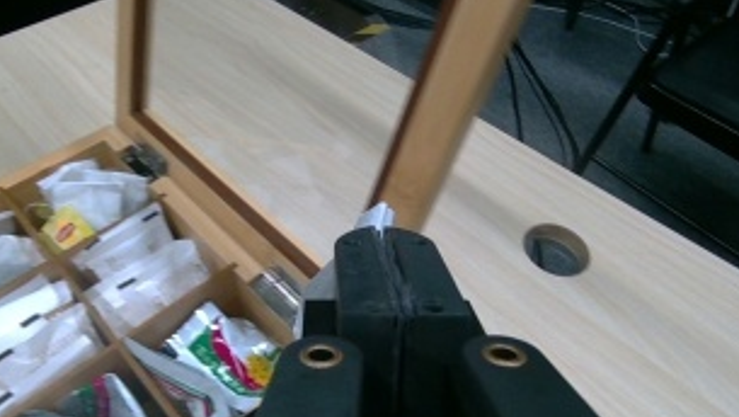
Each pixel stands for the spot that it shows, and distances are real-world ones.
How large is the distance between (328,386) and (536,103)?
5.341 feet

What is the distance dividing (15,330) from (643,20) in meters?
2.17

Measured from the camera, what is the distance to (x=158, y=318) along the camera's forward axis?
0.26 metres

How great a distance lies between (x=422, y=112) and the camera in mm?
193

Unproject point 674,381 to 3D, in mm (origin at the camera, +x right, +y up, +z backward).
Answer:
(195, -111, -344)

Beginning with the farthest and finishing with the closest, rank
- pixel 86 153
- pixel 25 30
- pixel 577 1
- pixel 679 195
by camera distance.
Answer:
pixel 577 1
pixel 679 195
pixel 25 30
pixel 86 153

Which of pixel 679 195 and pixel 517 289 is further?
pixel 679 195

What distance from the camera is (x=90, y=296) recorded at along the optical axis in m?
0.28

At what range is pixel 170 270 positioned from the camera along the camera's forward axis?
290mm

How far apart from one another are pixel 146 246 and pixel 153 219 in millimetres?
16

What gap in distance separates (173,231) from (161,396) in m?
0.11

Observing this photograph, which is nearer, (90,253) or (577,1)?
(90,253)

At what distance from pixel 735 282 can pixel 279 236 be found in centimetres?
34.4

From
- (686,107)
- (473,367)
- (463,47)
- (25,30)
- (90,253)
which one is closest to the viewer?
(473,367)

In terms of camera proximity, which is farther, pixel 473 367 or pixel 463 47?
pixel 463 47

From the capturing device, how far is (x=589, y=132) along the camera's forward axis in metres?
1.51

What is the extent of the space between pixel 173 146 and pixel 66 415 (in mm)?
160

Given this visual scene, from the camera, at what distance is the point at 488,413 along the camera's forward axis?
6.2 centimetres

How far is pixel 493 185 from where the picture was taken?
0.45 metres

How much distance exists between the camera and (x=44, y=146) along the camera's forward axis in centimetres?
42.8

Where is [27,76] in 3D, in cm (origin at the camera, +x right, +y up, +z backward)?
(-32.9, 12.7, -48.9)

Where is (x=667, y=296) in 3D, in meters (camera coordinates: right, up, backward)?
(0.212, -0.064, -0.388)

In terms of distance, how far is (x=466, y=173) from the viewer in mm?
454
